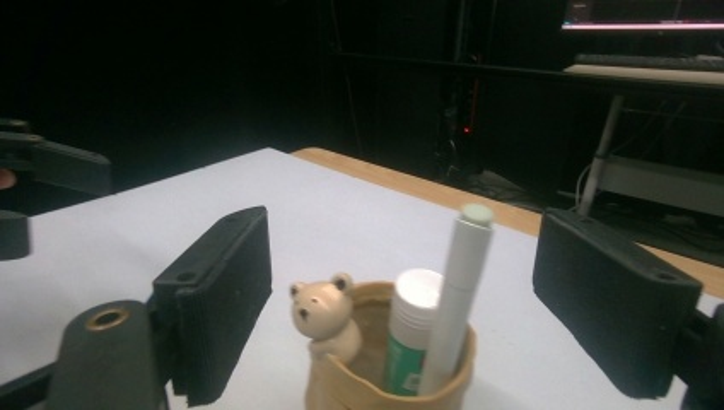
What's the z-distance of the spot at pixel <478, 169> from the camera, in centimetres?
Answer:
214.8 centimetres
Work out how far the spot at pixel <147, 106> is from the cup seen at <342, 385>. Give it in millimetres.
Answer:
1053 millimetres
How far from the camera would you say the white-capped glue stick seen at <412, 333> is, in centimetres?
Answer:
15.8 centimetres
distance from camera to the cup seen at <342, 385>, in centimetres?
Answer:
15.7 centimetres
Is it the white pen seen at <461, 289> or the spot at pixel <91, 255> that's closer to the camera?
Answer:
The white pen seen at <461, 289>
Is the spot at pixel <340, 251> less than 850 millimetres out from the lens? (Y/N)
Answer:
Y
